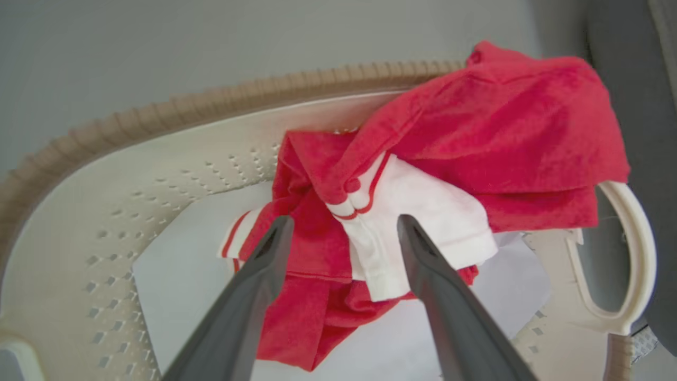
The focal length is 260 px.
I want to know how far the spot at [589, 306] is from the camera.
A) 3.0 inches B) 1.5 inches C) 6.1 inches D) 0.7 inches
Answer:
C
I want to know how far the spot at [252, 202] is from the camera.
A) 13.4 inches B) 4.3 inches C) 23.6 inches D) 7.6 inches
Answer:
D
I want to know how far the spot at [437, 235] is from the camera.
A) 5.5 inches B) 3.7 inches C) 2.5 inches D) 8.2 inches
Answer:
A
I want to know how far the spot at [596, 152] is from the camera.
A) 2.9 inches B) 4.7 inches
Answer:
B
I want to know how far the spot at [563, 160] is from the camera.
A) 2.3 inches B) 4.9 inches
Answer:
B
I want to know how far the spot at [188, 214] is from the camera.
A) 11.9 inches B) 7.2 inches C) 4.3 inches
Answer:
B
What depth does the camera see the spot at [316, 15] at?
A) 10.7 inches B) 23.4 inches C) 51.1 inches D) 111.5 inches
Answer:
A
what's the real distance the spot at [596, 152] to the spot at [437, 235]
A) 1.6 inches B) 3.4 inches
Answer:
B
